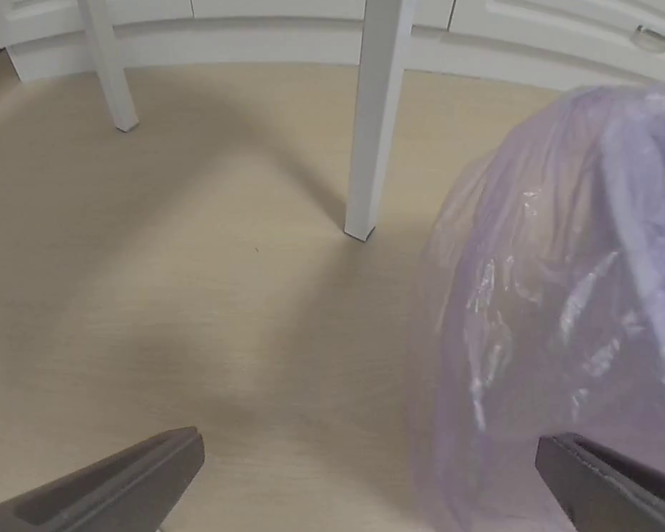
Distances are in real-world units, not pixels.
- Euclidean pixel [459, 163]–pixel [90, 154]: 49.4 cm
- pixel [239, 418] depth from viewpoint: 27.8 cm
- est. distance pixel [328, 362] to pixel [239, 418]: 8.5 cm
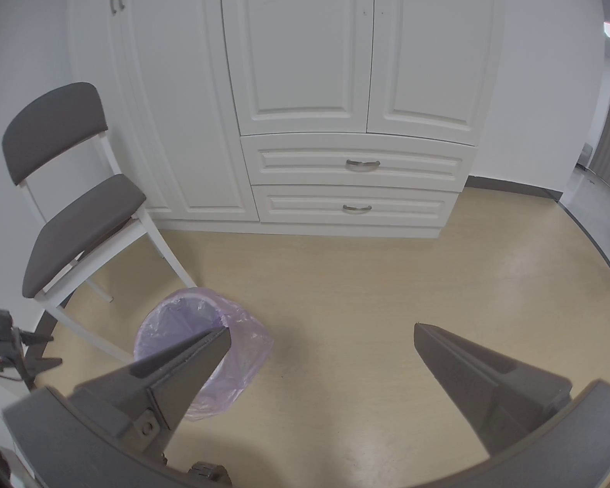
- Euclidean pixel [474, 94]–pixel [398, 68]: 25.5 cm
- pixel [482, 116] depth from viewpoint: 40.9 cm
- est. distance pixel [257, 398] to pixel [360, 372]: 28.6 cm
